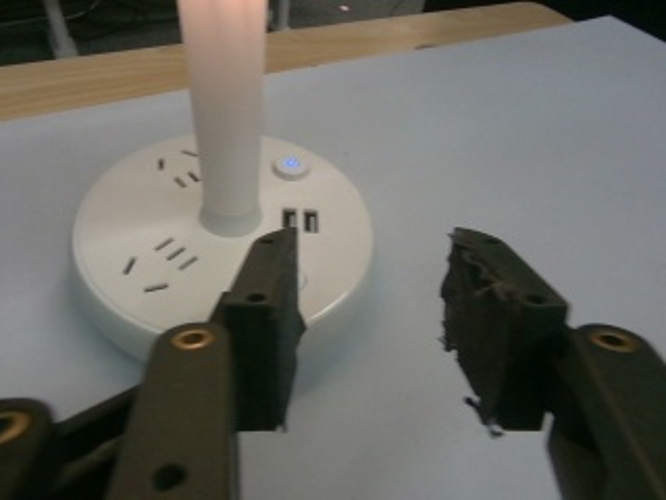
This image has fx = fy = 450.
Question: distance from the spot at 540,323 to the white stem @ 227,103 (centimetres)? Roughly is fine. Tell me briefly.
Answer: Roughly 10 cm in a straight line.

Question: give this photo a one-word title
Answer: sockets

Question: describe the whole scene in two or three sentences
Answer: a round white power strip base with sockets, two usb ports and a blue-lit button sits on a pale bluish tabletop, with a white stem rising from its middle. two dark gripper fingers with worn, ragged pads reach in from the bottom, with nothing between them. a strip of light wood runs along the far edge of the table.

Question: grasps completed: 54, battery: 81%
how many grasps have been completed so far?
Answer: 54 grasps

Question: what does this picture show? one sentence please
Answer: a dark two-fingered gripper is held open over a pale table, near a round white base with power sockets, usb ports and an upright stem.

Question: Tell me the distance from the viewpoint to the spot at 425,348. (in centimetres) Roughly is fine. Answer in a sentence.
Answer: That's 19 cm.

